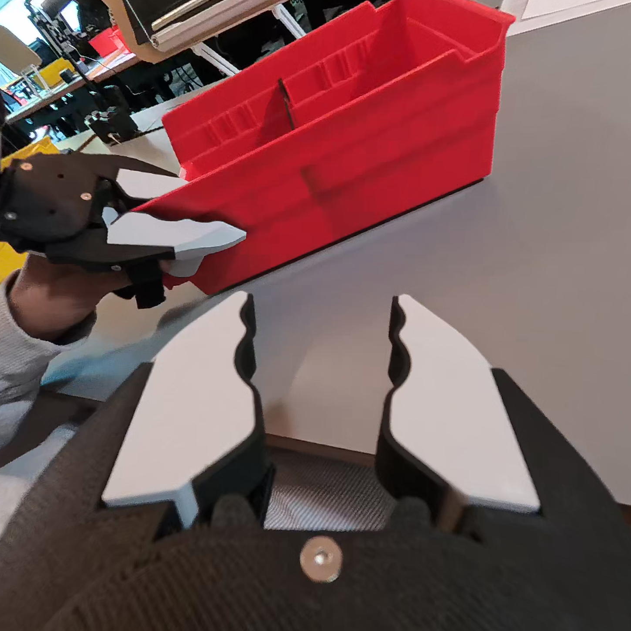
How far off is the white stand at x=220, y=14 from whoever took this picture? 45 centimeters.
What's the 3D distance the white stand at x=220, y=14 to the grey table at x=585, y=237? 50 centimeters.
Less than 30 centimeters between the lens and the bin at x=358, y=165? Yes.
